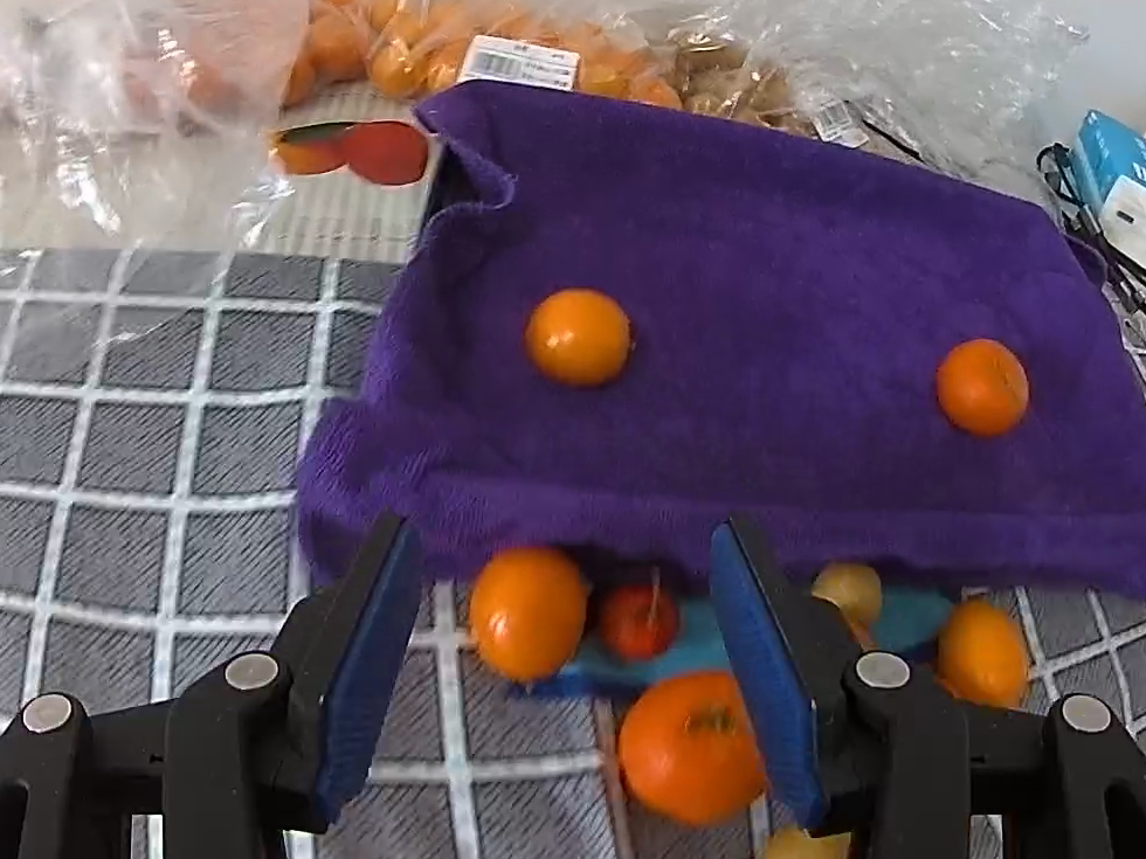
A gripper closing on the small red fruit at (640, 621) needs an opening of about 0.023 m.
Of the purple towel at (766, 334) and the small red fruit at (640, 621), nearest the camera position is the small red fruit.
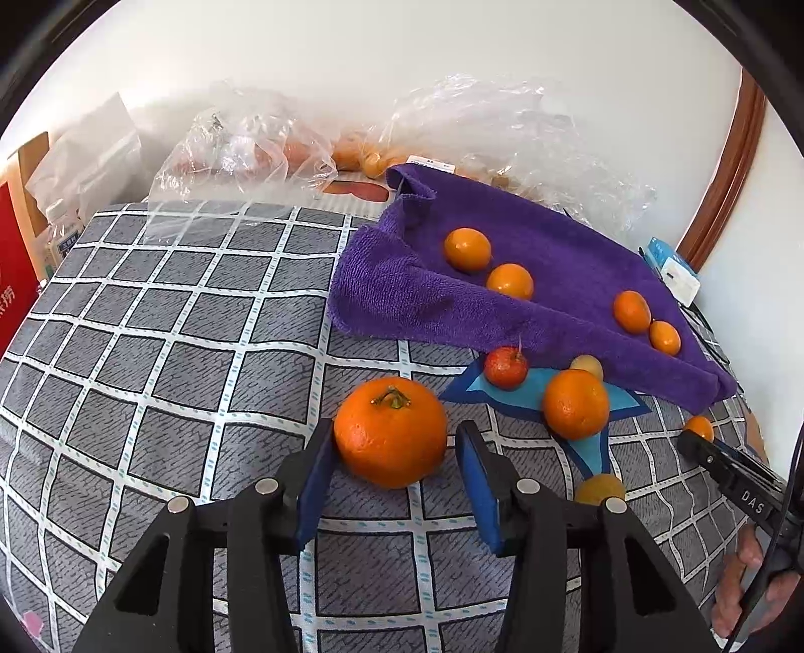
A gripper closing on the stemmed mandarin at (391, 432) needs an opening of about 0.040 m.
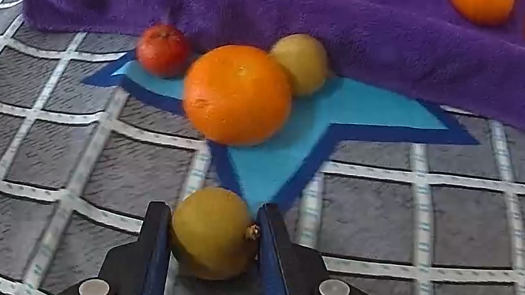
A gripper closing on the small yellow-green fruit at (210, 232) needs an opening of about 0.022 m.
